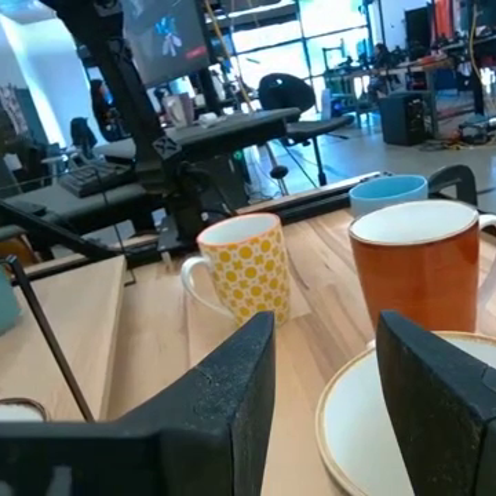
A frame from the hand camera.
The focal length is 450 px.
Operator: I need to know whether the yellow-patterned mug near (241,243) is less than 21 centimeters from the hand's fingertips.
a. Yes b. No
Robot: b
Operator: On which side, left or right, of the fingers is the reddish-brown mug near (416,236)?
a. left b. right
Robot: b
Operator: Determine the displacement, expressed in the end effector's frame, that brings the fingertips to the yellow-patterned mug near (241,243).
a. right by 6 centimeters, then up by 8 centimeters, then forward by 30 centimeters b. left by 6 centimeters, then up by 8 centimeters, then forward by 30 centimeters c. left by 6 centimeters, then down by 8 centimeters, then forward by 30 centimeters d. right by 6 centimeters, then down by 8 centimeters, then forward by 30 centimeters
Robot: c
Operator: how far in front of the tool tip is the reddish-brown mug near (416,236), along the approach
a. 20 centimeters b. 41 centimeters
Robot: a
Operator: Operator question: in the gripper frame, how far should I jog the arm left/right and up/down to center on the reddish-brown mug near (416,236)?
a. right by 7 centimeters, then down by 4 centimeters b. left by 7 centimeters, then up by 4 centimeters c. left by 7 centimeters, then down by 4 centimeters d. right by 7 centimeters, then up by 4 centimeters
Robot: a
